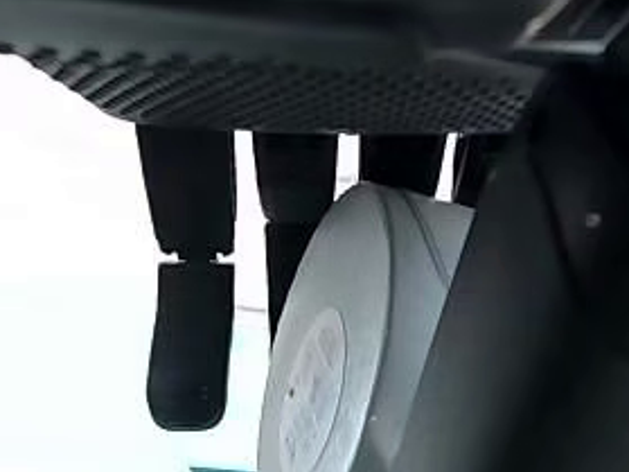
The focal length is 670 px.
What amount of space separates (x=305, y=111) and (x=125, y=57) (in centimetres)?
3.2

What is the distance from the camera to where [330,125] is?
98mm

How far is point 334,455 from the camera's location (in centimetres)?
9.2

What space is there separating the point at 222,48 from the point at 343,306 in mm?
54

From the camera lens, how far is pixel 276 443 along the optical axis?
122 mm

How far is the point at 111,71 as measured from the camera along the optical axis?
0.253 feet

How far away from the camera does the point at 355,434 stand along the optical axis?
8.7 cm

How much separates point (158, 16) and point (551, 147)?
0.030 m

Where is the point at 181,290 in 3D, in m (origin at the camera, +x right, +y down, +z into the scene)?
(-0.028, 0.011, 0.143)

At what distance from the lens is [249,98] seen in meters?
0.087

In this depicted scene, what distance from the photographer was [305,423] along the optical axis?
4.24 inches

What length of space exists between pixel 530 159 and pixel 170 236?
0.101 metres

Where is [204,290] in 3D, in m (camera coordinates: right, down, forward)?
(-0.023, 0.011, 0.144)

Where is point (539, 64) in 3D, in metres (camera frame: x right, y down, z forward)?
(0.017, -0.013, 0.053)

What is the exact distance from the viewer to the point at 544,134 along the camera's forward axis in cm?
4.9

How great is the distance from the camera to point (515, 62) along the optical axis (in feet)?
0.180

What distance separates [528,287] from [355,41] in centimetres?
2.2
